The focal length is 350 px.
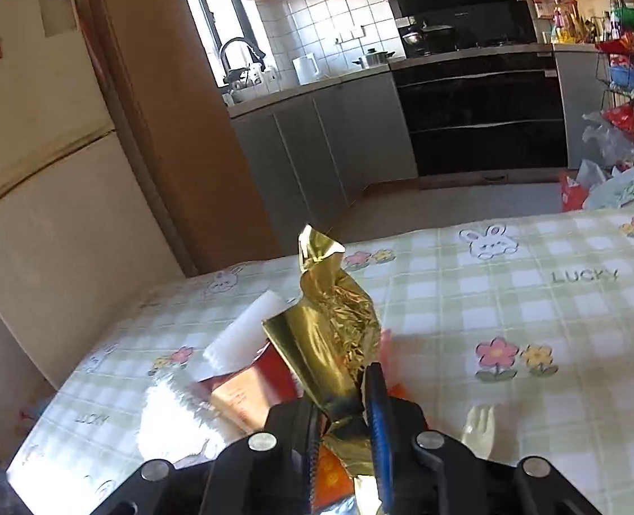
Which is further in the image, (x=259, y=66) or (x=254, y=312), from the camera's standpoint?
(x=259, y=66)

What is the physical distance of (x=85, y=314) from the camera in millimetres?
644

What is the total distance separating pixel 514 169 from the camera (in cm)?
168.8

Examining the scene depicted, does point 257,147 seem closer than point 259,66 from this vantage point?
Yes

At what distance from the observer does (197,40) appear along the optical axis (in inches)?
33.72

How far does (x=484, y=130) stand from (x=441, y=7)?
91.0 cm

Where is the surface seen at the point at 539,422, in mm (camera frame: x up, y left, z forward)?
(-126, -171, 205)

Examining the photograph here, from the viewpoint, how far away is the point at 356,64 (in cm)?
224.3

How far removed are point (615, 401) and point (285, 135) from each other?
1.420 m

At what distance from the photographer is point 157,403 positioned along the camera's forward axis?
0.959 feet

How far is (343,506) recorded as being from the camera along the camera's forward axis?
0.184m

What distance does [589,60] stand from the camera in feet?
3.597

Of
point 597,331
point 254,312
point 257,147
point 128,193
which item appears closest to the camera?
point 597,331

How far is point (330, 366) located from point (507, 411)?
20.8cm

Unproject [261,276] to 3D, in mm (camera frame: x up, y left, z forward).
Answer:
(-31, 95, 587)

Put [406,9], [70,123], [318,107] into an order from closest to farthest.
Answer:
[70,123], [318,107], [406,9]

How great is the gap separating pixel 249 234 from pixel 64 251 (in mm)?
563

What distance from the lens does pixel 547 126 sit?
57.40 inches

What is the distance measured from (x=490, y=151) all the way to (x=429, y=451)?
199.1cm

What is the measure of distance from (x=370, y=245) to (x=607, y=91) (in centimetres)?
153.8

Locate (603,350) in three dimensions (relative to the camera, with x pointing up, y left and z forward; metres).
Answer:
(-0.079, -0.262, 0.228)

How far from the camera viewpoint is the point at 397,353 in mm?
331

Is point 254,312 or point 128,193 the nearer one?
point 254,312
